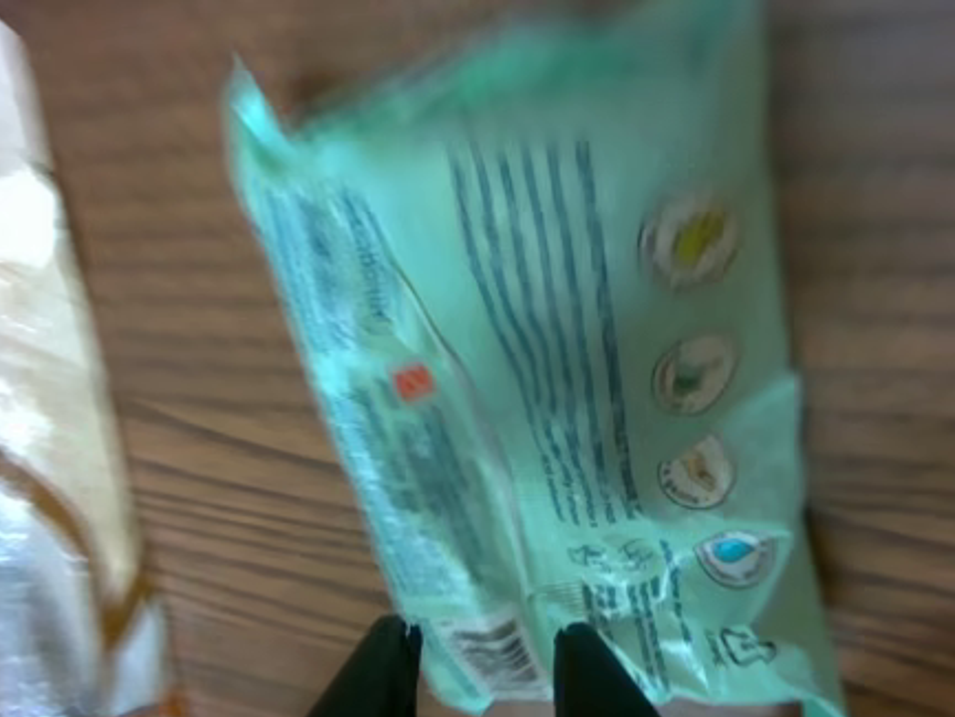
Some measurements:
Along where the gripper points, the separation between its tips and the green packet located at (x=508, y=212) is 3.4 centimetres.
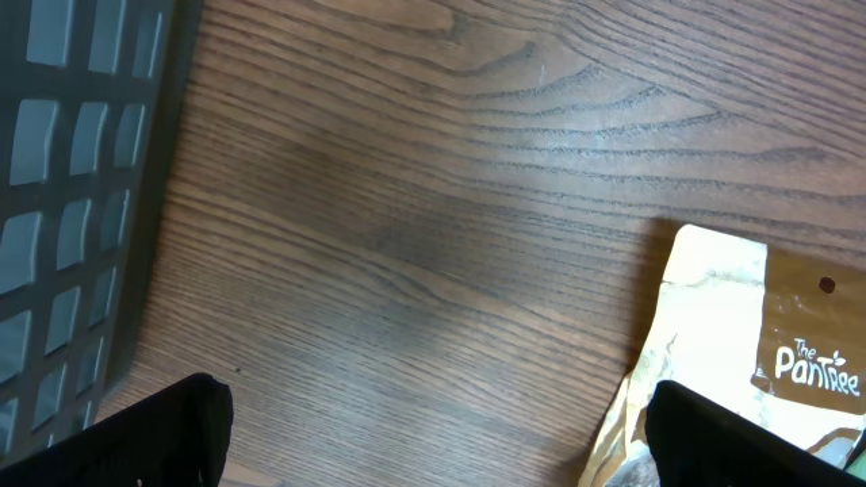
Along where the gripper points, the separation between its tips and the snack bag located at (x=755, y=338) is 9.4 centimetres.
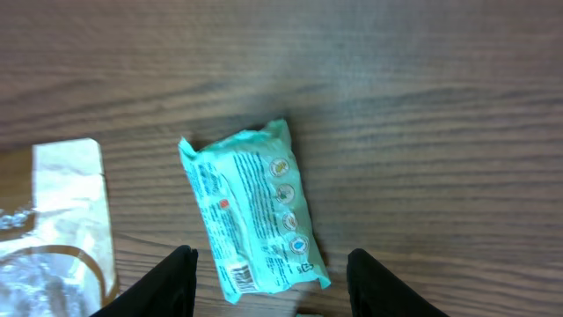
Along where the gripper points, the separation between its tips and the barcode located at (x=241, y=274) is 7.4 centimetres.
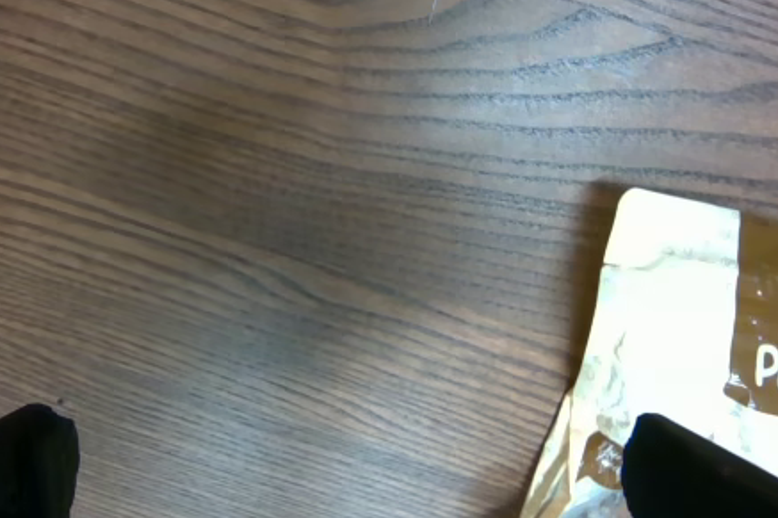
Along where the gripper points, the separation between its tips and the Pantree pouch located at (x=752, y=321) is 9.1 centimetres.
